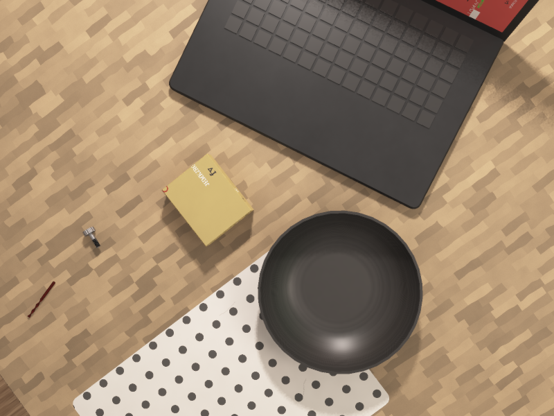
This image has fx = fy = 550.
What's the range from the camera to the point at (377, 12)? No need to be exact.
Roughly 63 cm.
Say the depth of the laptop at pixel (350, 78). No need to be exact.
Roughly 63 cm.
Along the viewing direction, how far away is the bolt at pixel (91, 236)? No need to be exact.
Roughly 65 cm.
